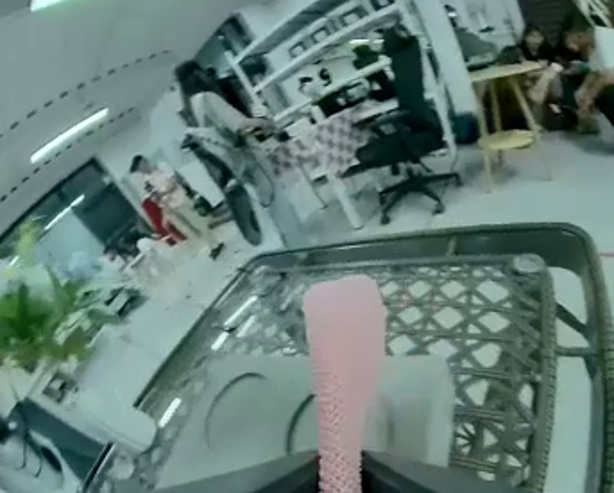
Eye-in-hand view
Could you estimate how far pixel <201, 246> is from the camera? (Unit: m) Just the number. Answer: 3.951
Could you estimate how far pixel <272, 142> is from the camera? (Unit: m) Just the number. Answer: 2.059
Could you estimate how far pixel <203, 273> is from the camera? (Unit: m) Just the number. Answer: 3.380
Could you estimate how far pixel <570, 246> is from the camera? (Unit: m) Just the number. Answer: 0.228
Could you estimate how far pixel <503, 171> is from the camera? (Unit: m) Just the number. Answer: 1.704
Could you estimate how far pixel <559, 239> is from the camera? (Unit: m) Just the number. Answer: 0.237
